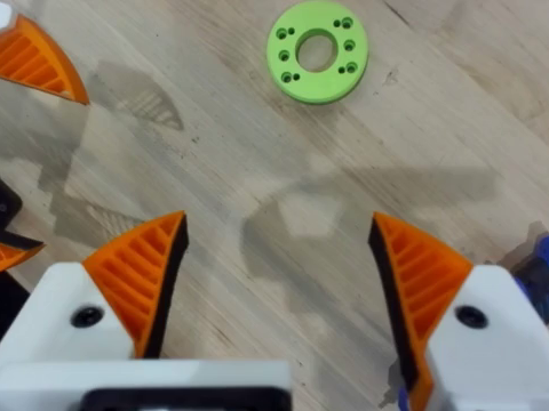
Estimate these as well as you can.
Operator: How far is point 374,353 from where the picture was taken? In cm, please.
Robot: The depth is 40.8cm.
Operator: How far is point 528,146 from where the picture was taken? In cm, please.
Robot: The depth is 37.1cm.
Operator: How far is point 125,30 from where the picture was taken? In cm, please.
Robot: The depth is 39.9cm.
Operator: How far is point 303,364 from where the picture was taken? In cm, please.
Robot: The depth is 41.7cm.
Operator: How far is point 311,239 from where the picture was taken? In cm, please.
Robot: The depth is 40.2cm.
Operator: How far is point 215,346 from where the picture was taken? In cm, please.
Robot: The depth is 42.5cm.
